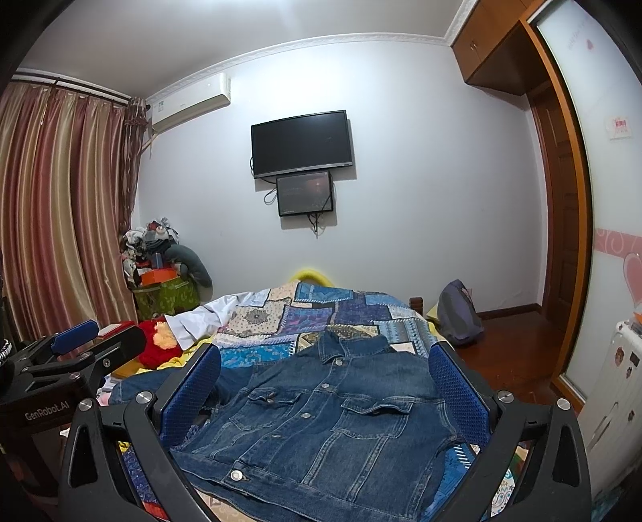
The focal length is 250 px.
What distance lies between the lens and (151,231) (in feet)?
5.432

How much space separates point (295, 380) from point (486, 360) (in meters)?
1.344

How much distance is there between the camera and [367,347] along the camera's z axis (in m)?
0.613

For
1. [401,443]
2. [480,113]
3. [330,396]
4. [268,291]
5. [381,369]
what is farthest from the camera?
[480,113]

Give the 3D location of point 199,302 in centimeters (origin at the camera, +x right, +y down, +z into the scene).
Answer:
(-112.3, 28.6, 200.2)

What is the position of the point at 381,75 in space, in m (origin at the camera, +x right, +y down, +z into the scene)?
(0.456, -1.548, 1.458)

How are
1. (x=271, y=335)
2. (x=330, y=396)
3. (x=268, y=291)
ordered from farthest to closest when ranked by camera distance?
(x=268, y=291)
(x=271, y=335)
(x=330, y=396)

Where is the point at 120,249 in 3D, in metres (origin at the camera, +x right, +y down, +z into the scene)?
(-1.814, -0.196, 1.637)

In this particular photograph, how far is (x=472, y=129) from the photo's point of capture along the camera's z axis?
57.63 inches

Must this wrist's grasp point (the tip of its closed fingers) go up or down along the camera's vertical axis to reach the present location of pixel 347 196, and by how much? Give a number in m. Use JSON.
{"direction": "up", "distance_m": 0.569}

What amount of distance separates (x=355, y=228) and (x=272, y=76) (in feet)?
4.874

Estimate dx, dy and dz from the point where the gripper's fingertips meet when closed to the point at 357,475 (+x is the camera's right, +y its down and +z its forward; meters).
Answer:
(0.040, 0.217, 0.097)

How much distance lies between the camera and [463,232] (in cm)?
165.5

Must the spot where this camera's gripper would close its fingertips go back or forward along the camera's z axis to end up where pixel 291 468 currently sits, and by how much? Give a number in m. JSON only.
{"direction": "forward", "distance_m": 0.107}

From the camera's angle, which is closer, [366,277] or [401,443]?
[401,443]

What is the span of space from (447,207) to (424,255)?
0.413 metres

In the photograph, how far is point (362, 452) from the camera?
263mm

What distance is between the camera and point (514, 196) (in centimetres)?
152.5

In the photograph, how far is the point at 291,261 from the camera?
1866mm

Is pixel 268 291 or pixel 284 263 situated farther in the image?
pixel 284 263

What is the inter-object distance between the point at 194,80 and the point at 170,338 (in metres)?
2.249

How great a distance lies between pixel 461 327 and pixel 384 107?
1.696 metres

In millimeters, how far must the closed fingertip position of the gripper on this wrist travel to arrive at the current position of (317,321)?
739

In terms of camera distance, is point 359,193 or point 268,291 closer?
point 268,291

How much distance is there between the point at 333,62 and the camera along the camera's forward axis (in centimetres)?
146.9

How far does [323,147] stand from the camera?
1583 mm

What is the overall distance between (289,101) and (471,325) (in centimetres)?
213.9
